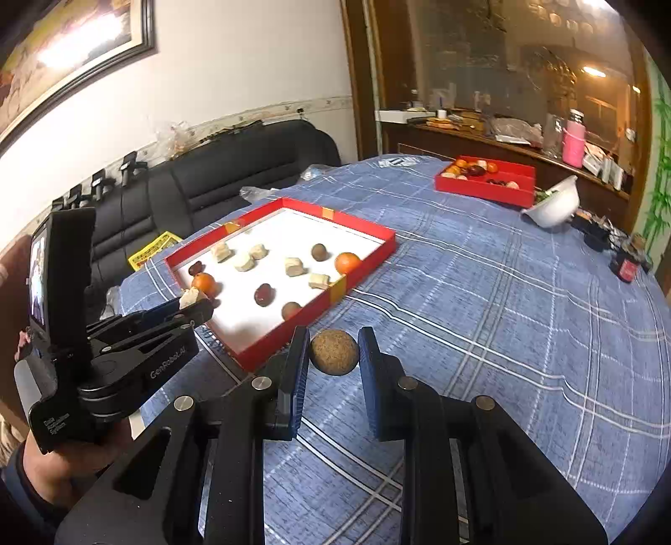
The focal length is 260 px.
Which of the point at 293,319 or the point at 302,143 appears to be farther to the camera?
the point at 302,143

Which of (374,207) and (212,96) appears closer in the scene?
(374,207)

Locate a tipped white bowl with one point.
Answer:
(553,205)

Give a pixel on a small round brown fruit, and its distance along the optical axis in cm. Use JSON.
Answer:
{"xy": [334, 351], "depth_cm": 10.2}

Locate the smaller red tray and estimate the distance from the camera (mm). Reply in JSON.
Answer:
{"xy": [486, 186], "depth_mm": 443}

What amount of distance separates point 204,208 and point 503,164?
122.1 cm

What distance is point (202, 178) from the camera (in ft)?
3.54

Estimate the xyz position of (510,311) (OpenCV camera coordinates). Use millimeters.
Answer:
(205, 43, 242)

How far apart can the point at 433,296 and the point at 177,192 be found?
3.953 ft

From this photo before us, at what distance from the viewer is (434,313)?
0.847 feet

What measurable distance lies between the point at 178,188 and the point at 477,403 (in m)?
1.32

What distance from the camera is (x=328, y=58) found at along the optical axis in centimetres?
125.6

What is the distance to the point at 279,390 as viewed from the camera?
7.3 centimetres

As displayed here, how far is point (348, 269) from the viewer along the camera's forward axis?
0.993 ft

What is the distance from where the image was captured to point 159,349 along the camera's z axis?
11.0cm

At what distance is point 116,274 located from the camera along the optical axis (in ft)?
3.01

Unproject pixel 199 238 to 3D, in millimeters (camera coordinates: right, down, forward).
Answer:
(-222, -59, 391)

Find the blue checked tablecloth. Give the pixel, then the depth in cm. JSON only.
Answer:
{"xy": [482, 302], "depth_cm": 26.1}

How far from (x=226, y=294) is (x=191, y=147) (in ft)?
4.04

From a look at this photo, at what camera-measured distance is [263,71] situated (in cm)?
112.9

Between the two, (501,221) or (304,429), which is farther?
(501,221)
